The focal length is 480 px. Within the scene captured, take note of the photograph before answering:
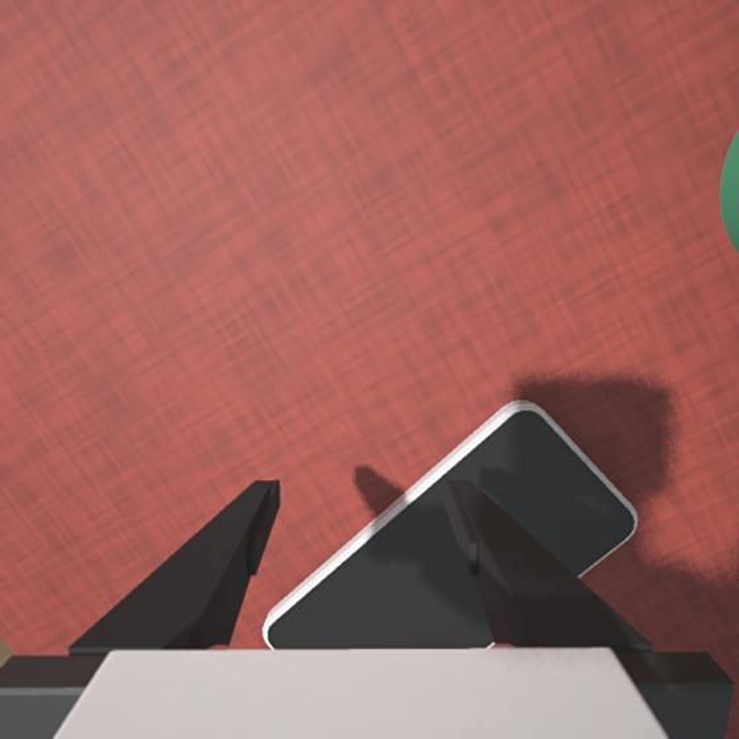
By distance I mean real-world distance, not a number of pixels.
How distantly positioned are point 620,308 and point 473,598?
12.2cm

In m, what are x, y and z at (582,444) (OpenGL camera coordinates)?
(0.081, -0.028, -0.182)

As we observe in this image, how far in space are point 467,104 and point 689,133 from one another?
75 mm

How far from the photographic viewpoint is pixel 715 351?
6.85 inches

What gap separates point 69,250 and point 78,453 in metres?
0.078

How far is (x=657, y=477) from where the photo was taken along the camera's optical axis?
0.183 meters

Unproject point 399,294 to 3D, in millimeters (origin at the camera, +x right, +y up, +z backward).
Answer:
(11, 27, -174)

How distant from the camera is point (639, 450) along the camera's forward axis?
0.596 feet

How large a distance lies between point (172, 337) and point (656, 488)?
0.631 ft

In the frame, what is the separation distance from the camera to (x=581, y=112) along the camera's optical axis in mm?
161

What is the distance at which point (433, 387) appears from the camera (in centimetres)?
17.9

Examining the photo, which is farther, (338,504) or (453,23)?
(338,504)

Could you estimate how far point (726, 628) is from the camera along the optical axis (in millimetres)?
194

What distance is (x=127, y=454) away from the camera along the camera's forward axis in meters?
0.188

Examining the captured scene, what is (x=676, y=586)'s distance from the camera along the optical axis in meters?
0.191

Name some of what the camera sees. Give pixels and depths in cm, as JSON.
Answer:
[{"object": "phone", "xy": [420, 556], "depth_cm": 18.3}]
